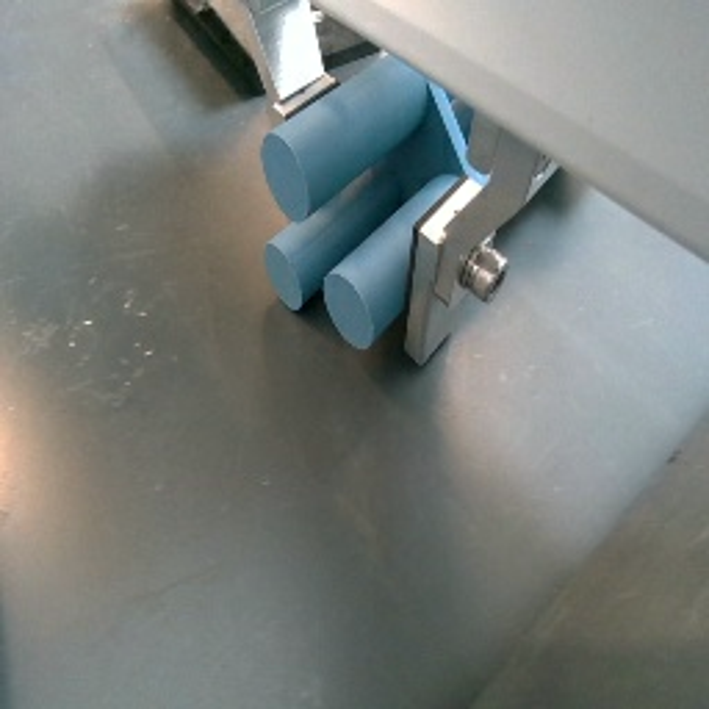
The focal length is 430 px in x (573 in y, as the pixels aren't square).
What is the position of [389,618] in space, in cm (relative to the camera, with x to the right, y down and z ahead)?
(1.0, 4.6, 10.0)

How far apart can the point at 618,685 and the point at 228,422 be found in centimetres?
10.0

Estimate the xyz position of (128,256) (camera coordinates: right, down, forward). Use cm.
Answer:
(-7.9, -2.7, 15.7)

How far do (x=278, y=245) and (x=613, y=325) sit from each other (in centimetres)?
11.6

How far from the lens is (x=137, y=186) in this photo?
6.98 inches

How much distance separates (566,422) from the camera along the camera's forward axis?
5.07 inches

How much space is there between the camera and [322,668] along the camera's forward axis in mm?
95

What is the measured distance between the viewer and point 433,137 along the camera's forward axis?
0.459 feet

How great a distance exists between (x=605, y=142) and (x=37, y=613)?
0.435 feet

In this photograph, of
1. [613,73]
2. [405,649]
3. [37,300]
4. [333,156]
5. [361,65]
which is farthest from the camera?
[361,65]

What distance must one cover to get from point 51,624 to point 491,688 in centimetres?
9.7

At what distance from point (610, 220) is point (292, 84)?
136 millimetres

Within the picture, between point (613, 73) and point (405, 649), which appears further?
point (405, 649)

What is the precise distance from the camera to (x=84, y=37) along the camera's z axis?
0.242 metres

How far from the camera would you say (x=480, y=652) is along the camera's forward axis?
9.7 centimetres

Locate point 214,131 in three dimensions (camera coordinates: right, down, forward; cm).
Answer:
(-6.1, -7.8, 20.0)

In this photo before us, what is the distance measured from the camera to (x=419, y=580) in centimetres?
10.5

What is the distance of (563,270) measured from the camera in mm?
162

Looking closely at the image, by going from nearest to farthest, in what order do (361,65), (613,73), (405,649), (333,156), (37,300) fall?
(613,73) → (405,649) → (333,156) → (37,300) → (361,65)

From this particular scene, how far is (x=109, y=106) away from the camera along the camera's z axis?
0.207 meters

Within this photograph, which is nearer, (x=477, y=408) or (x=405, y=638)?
(x=405, y=638)

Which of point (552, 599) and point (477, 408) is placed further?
point (477, 408)

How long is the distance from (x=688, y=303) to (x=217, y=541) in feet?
0.562
